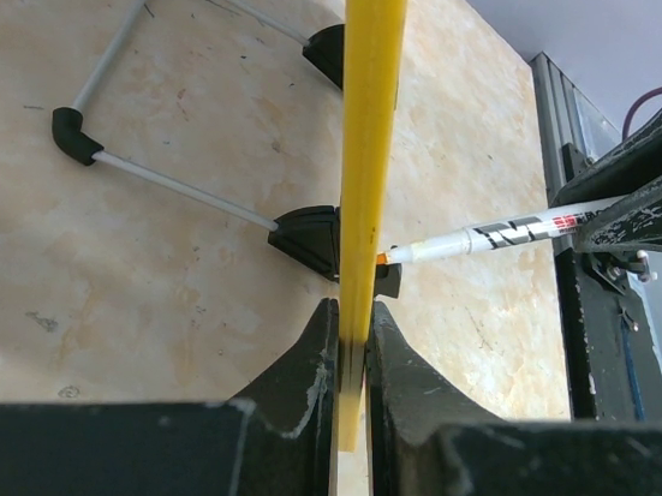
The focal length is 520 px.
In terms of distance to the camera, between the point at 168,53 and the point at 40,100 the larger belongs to the point at 168,53.
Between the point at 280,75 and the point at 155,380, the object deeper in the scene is the point at 280,75.
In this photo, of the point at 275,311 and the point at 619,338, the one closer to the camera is the point at 275,311.
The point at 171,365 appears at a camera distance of 0.199 m.
